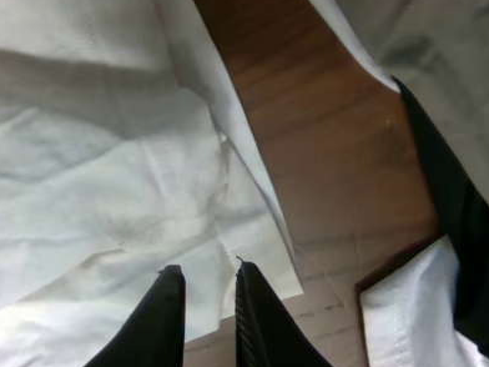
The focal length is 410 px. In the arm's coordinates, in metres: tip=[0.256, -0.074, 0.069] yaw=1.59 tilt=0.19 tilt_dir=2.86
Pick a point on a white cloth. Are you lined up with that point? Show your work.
White cloth: at (416, 342)
Going straight down, the gripper lands at: (201, 185)
Error right in the image ~ 0.101 m
Error up in the image ~ -0.077 m
Image right, in the arm's axes = (cos(yaw), sin(yaw)) = (cos(1.59), sin(1.59)) = (-0.019, 1.000)
Image up, in the arm's axes = (-sin(yaw), cos(yaw)) = (-1.000, -0.019)
Move = error right * image right + error up * image up = 0.101 * (-0.019, 1.000) + (-0.077) * (-1.000, -0.019) = (0.075, 0.102) m
New position = tip + move = (0.256, -0.074) + (0.075, 0.102) = (0.331, 0.028) m
Length of the move = sqrt(0.075**2 + 0.102**2) = 0.127 m
Lined up (within 0.02 m)? 0.127 >= 0.02, so no
